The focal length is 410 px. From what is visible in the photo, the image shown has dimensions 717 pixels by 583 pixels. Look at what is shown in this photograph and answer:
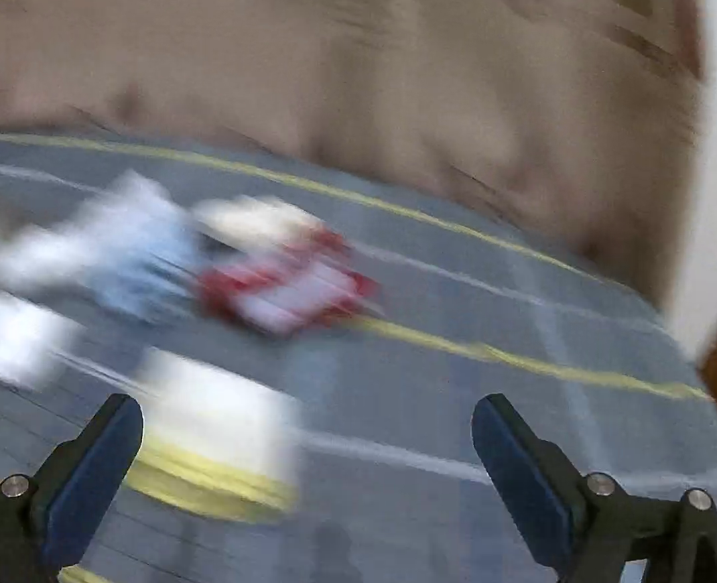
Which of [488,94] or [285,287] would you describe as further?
[488,94]

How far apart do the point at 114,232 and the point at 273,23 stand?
1.056 feet

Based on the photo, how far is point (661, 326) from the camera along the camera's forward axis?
43.5 centimetres

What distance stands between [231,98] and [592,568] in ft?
1.792

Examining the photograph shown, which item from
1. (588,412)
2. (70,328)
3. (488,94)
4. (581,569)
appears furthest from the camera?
(488,94)

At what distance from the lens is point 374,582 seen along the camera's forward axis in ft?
0.482

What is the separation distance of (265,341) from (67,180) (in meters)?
0.330

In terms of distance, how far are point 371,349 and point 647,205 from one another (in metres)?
0.510

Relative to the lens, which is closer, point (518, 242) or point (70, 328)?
point (70, 328)

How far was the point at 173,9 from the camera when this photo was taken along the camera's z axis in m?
0.394

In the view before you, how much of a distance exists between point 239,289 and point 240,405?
92mm

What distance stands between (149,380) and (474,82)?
1.513 feet

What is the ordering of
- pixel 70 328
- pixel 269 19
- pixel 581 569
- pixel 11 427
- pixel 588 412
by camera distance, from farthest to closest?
pixel 269 19
pixel 588 412
pixel 70 328
pixel 11 427
pixel 581 569

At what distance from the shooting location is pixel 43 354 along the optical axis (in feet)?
0.631

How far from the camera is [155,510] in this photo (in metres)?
0.149

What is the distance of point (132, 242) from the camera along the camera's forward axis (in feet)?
0.864

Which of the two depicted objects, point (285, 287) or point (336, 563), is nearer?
point (336, 563)

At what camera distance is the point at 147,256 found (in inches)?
9.87

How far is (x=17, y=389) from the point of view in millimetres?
167

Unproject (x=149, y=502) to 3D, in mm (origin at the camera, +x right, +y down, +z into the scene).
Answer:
(-90, 96, 151)

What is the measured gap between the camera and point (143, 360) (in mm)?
218

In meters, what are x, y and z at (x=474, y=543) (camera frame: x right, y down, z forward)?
(0.061, 0.125, 0.173)

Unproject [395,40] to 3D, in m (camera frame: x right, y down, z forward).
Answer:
(0.050, -0.289, 0.416)
